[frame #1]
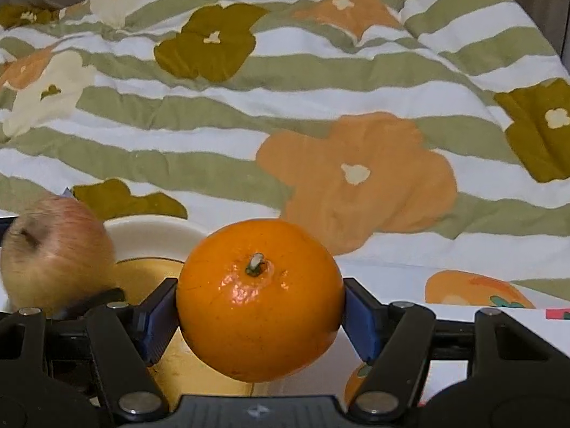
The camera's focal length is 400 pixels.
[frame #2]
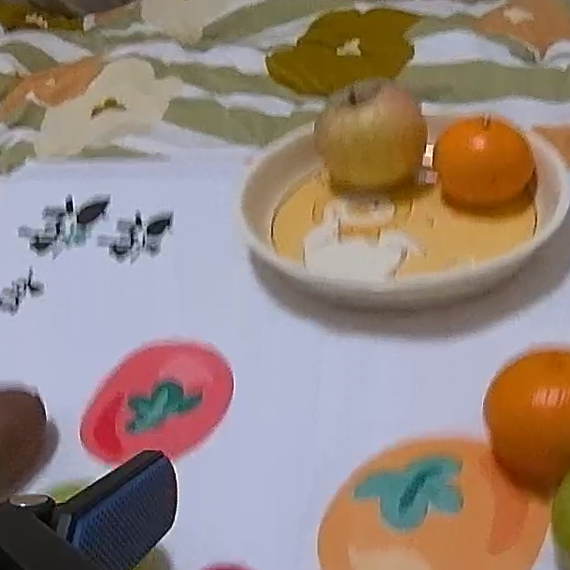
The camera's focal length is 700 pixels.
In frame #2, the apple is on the right.
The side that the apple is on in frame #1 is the left.
